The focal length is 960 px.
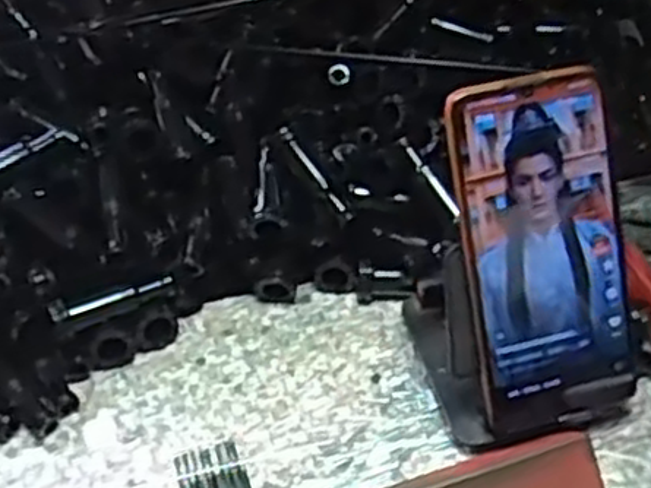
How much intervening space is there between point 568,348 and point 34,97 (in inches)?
14.04

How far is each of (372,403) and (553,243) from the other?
0.441 ft

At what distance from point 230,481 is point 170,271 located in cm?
15.1

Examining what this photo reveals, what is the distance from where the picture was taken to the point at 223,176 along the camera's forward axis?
565 millimetres

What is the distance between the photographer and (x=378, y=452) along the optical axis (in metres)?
0.489

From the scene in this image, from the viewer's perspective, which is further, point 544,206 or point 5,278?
point 5,278

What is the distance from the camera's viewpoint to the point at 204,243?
1.819ft

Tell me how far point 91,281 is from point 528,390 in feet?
0.786

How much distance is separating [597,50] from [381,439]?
366mm

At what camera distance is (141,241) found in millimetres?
551

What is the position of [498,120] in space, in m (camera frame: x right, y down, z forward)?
(0.078, -0.056, 0.429)

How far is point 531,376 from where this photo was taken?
0.463m

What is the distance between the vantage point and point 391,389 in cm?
51.9

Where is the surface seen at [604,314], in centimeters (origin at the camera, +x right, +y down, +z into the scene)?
(13.6, 3.4, 46.2)

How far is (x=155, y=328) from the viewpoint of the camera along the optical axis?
0.548 metres

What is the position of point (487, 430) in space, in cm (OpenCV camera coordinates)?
(8.0, 9.1, 47.7)

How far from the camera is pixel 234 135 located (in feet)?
1.929

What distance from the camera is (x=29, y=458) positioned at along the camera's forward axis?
50.4cm

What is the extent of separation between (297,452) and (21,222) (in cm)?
19.2

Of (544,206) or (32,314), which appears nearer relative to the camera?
(544,206)
